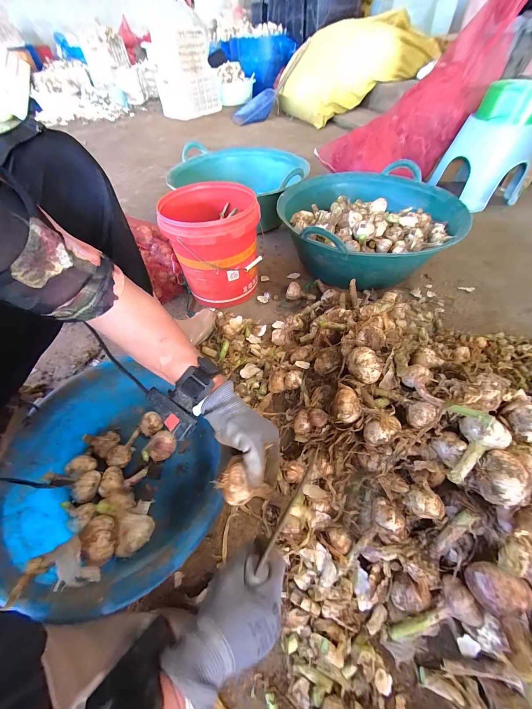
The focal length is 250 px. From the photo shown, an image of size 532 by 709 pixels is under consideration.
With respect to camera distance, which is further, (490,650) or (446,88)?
(446,88)

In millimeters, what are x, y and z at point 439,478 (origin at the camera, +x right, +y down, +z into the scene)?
(250, 179, 360)

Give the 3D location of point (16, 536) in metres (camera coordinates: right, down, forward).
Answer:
(-0.351, 0.257, 0.351)

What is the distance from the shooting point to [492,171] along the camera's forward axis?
1.09 meters

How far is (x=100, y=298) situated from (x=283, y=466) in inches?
15.06

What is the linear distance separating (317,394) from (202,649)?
34.9cm

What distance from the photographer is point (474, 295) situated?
779mm

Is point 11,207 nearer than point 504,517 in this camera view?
Yes

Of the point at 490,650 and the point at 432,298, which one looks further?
the point at 432,298

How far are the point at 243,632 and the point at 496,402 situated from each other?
40.6cm

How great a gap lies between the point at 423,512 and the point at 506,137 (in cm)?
147.7

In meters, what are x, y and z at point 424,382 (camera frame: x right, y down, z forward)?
(0.247, 0.043, 0.387)

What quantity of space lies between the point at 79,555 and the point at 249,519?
24.2 centimetres

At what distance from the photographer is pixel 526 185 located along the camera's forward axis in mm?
1220

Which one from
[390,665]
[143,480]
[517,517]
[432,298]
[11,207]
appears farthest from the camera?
[432,298]

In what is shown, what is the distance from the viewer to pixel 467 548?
13.36 inches

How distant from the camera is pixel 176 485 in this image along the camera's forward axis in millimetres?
458

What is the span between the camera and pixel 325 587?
1.161ft

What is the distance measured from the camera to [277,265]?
906mm

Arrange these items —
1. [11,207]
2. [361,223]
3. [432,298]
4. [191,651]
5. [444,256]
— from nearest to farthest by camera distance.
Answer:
[11,207]
[191,651]
[361,223]
[432,298]
[444,256]

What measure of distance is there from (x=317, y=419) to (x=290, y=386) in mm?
95

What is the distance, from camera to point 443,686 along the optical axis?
0.31 metres

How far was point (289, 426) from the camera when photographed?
518mm
